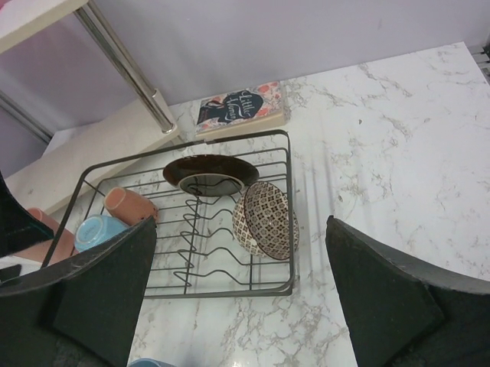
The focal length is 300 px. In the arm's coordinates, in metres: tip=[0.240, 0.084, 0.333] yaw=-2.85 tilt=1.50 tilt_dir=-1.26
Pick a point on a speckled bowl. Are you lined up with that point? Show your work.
Speckled bowl: pixel (268, 219)
Spot straight below the gripper: (321, 334)
Error right in the picture ≈ -0.052 m
Error up in the picture ≈ 0.165 m
Picture right, in the arm's axes = (cos(yaw), sin(yaw)) = (cos(-2.85), sin(-2.85)) = (-0.958, -0.287)
Picture up, in the arm's axes = (-sin(yaw), cos(yaw)) = (0.287, -0.958)
Move = error right · picture right + error up · picture up = -0.052 · (-0.958, -0.287) + 0.165 · (0.287, -0.958) = (0.097, -0.143) m
New position = tip + move = (0.240, 0.084) + (0.097, -0.143) = (0.337, -0.059) m
Length of the move = √(0.097² + (-0.143)²) = 0.173 m
Lined up (within 0.02 m)? 0.173 ≥ 0.02, so no
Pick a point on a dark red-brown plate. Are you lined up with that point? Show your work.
Dark red-brown plate: pixel (210, 173)
Spot straight below the gripper: (321, 334)
Error right in the picture ≈ -0.116 m
Error up in the picture ≈ 0.210 m
Picture right, in the arm's axes = (cos(yaw), sin(yaw)) = (cos(-2.85), sin(-2.85)) = (-0.958, -0.287)
Picture up, in the arm's axes = (-sin(yaw), cos(yaw)) = (0.287, -0.958)
Move = error right · picture right + error up · picture up = -0.116 · (-0.958, -0.287) + 0.210 · (0.287, -0.958) = (0.171, -0.168) m
New position = tip + move = (0.240, 0.084) + (0.171, -0.168) = (0.411, -0.084) m
Length of the move = √(0.171² + (-0.168)²) = 0.240 m
Lined up (within 0.02 m)? 0.240 ≥ 0.02, so no
